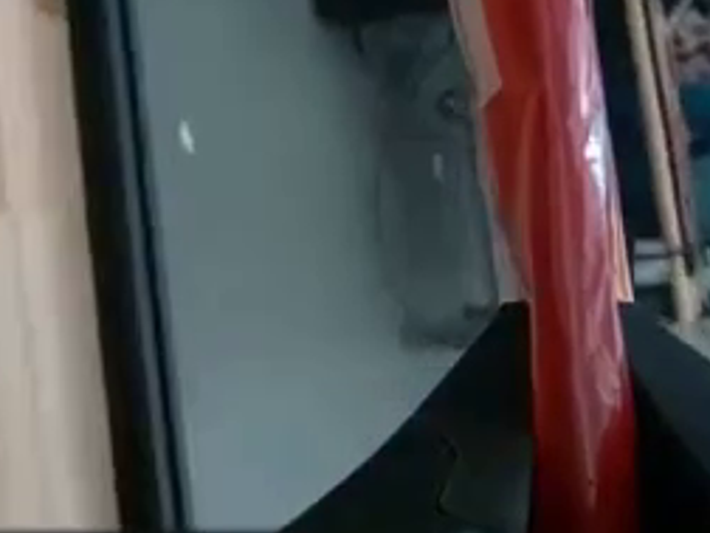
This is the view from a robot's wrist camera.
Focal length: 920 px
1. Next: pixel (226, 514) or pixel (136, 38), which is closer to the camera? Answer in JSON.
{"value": "pixel (136, 38)"}
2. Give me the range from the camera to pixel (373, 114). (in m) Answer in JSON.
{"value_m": 2.67}
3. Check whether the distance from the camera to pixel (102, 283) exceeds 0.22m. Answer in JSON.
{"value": true}
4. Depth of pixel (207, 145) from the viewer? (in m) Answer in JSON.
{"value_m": 1.91}
